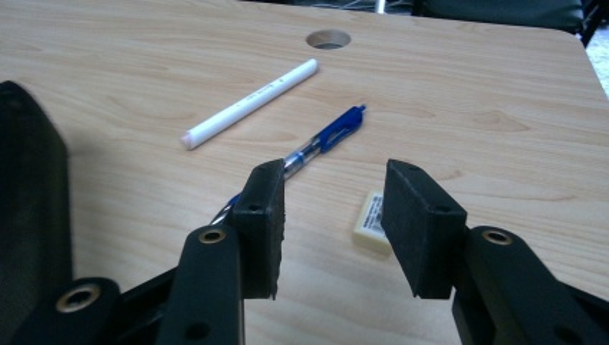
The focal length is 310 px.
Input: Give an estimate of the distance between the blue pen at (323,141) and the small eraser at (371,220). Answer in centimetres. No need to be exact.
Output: 7 centimetres
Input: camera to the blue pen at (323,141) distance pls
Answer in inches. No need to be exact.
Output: 9 inches
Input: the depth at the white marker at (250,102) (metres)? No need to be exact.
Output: 0.25 metres
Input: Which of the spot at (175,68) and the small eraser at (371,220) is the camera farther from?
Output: the spot at (175,68)
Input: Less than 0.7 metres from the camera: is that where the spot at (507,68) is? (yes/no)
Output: yes
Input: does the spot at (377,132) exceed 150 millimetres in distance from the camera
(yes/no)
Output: yes
